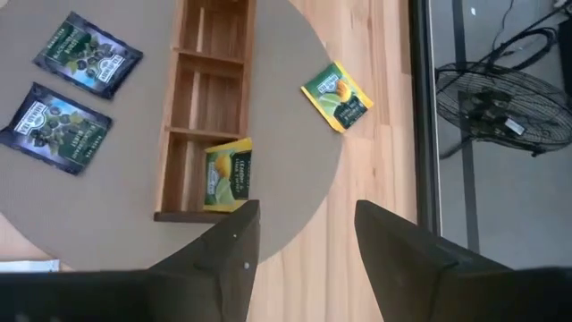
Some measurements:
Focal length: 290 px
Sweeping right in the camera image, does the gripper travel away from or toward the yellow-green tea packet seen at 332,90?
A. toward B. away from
A
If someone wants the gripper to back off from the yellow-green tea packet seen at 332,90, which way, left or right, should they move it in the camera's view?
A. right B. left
B
